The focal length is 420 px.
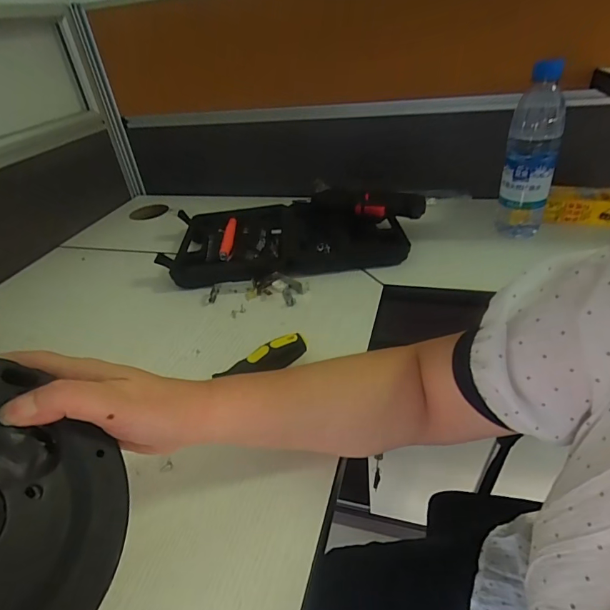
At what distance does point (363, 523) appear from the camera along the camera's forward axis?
98.8cm

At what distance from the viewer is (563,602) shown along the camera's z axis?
233mm

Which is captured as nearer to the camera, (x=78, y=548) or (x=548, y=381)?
(x=78, y=548)

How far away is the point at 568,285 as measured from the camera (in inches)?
10.67

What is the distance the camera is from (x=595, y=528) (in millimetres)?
228

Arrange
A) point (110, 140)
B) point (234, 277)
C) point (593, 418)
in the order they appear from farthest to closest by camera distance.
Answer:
1. point (110, 140)
2. point (234, 277)
3. point (593, 418)

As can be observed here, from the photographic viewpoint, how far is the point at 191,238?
0.729 meters

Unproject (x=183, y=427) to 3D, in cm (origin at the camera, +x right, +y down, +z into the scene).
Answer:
(-7.5, 7.5, 25.4)

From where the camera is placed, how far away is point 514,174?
561mm

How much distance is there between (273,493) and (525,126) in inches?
21.25

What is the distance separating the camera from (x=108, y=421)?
0.742ft

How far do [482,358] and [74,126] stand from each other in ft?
2.715

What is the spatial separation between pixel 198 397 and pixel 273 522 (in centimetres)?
11.9

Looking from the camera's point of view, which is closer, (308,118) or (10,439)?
(10,439)

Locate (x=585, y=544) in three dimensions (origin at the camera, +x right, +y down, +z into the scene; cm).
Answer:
(15.6, 13.3, 23.1)

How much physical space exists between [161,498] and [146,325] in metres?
0.274

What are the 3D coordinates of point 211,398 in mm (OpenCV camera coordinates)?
(-61, 61, 270)

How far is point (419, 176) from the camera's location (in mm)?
767

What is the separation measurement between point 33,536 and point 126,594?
0.111 m

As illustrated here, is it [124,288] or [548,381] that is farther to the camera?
[124,288]

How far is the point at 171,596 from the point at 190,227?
57.1cm

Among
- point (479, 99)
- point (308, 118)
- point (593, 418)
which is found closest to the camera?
point (593, 418)

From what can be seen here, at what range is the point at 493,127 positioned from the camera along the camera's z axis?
0.678 m
